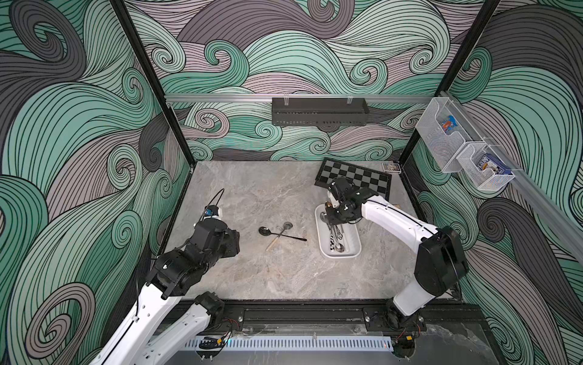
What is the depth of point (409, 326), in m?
0.684
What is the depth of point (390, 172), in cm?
117.8
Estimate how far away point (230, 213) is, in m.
1.035
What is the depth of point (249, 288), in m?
0.816
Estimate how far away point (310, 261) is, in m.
0.885
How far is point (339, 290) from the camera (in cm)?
81.4
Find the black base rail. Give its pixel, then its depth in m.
(224, 318), 0.741 m
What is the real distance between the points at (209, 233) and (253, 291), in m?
0.444
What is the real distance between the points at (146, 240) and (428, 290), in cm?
96.1
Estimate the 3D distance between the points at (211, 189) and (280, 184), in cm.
34.7
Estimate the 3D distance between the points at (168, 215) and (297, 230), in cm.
61.5
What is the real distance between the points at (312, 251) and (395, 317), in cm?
35.5
